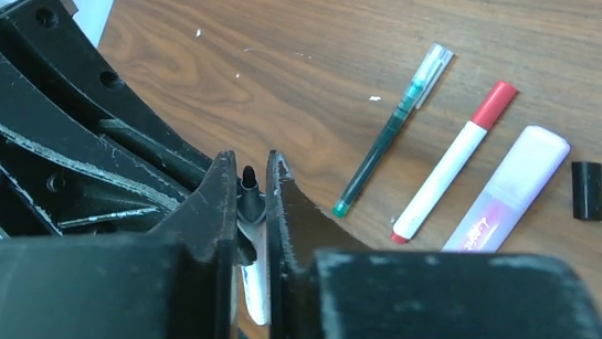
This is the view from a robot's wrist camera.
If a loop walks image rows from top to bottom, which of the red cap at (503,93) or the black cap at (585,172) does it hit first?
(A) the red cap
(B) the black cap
(A)
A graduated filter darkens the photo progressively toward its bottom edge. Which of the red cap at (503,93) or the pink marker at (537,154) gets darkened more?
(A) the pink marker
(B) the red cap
(A)
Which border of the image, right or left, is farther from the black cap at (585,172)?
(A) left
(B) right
(A)
